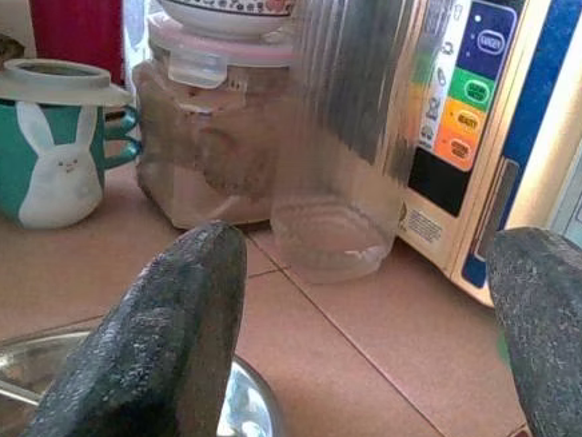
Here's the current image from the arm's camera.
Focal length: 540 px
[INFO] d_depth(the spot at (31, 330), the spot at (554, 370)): 237 millimetres
